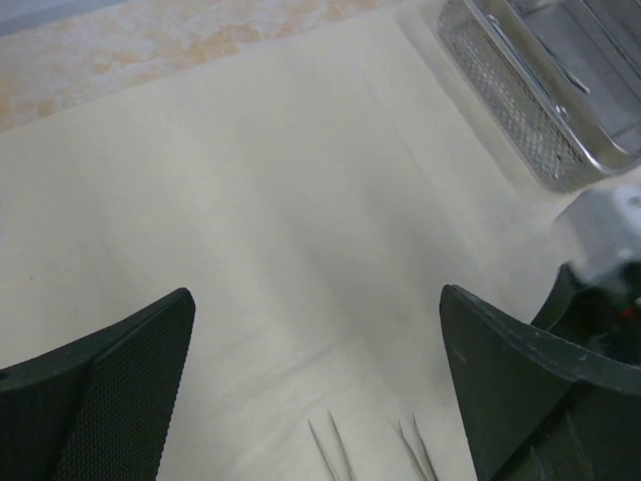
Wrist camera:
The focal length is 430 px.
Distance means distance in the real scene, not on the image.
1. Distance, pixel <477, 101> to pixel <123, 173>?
36.0 cm
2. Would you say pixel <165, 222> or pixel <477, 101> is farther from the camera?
pixel <477, 101>
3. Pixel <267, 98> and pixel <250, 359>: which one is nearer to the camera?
pixel <250, 359>
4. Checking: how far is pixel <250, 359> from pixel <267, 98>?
24.6 cm
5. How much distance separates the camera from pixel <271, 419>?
33.7 cm
